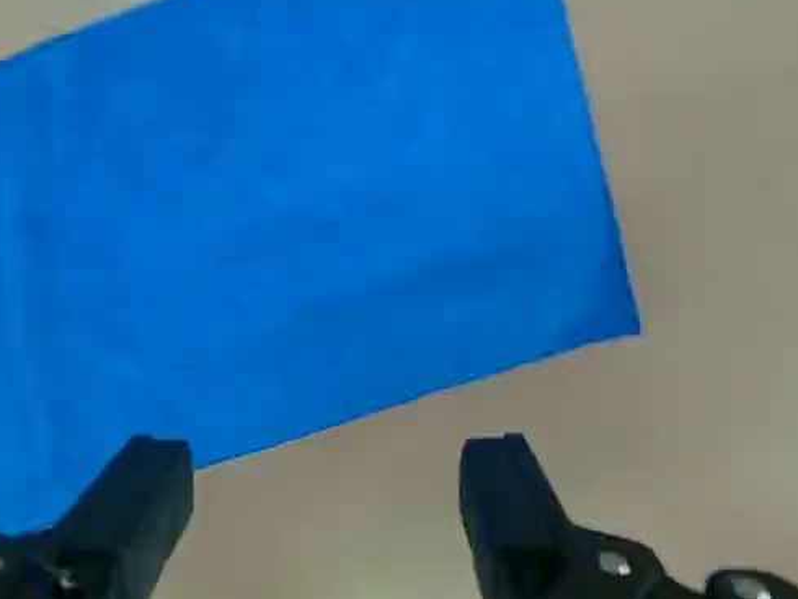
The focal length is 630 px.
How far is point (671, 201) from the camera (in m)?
0.480
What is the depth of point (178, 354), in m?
0.488
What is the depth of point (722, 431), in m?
0.528
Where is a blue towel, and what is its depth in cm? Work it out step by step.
Pixel: (270, 206)
Endpoints: (126, 13), (268, 446)
Span in the image = √((268 − 126)² + (446 − 13)²) = 456 px
Actual span ≈ 34.2 cm
Depth = focal length × actual span ÷ span in the image = 630 × 34.2 ÷ 456 = 47.2 cm
